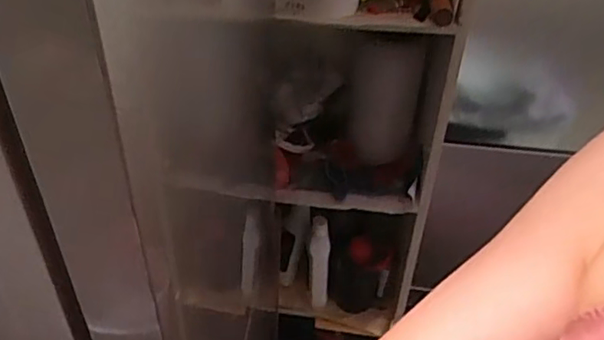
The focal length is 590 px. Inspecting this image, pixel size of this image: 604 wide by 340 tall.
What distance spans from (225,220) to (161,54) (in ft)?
1.44

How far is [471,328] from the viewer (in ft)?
1.00

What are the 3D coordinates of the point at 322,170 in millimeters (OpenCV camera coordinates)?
(38, 1, 1220)

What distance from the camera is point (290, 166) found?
47.90 inches

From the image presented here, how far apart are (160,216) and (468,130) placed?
81.2cm

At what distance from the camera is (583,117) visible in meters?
1.66

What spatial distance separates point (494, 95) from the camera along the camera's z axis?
5.105 feet

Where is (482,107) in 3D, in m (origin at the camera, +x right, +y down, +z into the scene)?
(0.445, -0.157, 1.555)

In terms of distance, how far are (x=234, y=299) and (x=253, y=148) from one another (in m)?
0.41

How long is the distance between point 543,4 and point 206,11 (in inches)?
35.55

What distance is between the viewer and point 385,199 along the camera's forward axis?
46.08 inches

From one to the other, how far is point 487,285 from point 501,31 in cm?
127.6

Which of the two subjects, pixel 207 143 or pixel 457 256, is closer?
pixel 207 143

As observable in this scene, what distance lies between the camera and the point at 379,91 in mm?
1194

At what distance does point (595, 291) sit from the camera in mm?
252

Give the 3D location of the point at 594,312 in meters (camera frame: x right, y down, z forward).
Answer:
(0.111, 0.055, 0.249)

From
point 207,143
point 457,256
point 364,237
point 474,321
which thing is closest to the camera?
point 474,321

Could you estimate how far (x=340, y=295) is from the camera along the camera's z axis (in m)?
1.45

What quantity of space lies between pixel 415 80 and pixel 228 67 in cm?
36.5

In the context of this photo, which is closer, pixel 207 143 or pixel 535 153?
pixel 207 143

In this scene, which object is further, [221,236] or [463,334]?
[221,236]

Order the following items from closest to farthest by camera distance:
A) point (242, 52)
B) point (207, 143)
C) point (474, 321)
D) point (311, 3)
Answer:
point (474, 321), point (311, 3), point (242, 52), point (207, 143)

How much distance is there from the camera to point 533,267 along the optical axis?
0.29 metres
